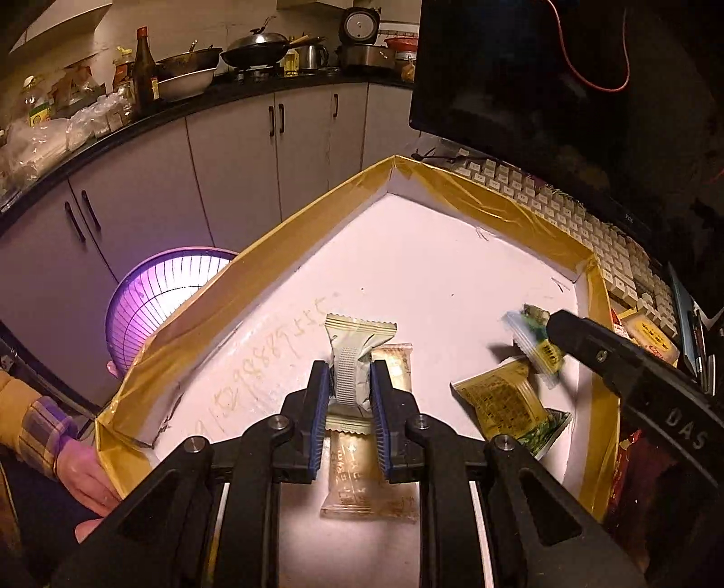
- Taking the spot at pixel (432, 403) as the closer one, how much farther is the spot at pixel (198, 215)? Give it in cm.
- Around 68.3 centimetres
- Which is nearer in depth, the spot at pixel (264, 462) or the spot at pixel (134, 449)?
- The spot at pixel (264, 462)
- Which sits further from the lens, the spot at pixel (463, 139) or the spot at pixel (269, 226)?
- The spot at pixel (269, 226)
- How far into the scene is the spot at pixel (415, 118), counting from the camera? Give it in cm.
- Around 33.3 centimetres
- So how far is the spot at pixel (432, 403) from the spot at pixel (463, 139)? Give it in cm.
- Around 35.0 centimetres
